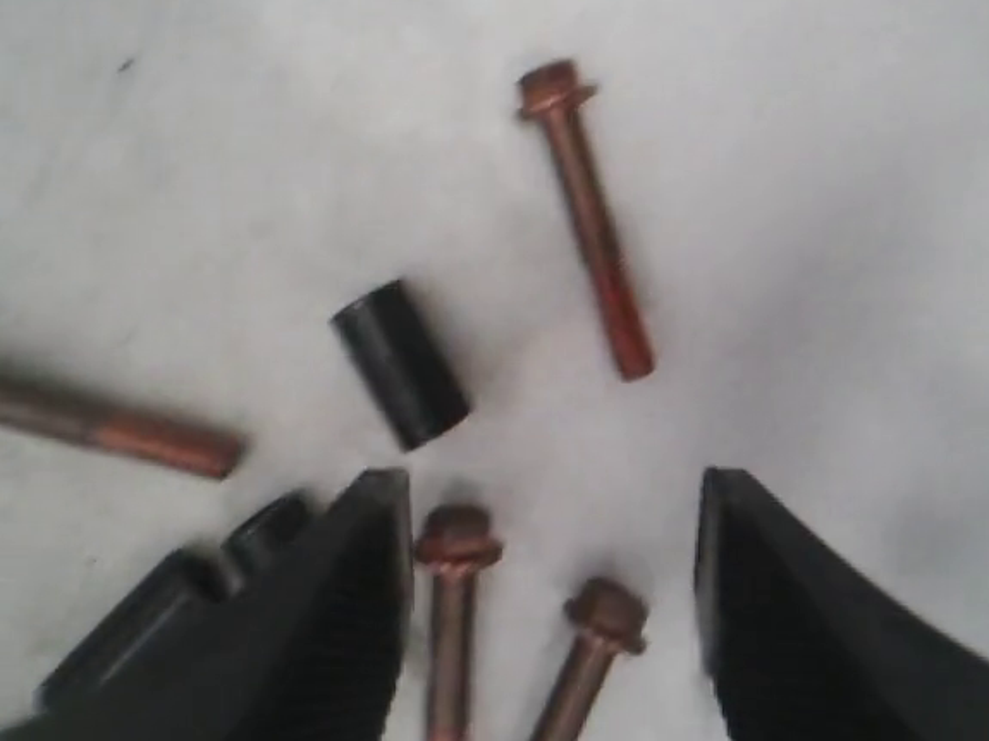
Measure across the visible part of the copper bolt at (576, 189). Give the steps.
True size: about 7.3 cm
Opposite edges: (549, 64), (612, 355)
Size in the image = sqrt((612 - 549)^2 + (355 - 64)^2) = 298 px
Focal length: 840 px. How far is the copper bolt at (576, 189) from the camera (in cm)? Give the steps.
Distance from the camera = focal length * true size / size in the image = 840 * 7.3 / 298 = 20.6 cm
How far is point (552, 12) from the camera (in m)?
0.213
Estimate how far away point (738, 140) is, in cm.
22.1
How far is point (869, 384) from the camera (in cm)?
22.4
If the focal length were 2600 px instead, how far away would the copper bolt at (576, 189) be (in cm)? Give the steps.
Distance from the camera = focal length * true size / size in the image = 2600 * 7.3 / 298 = 63.7 cm
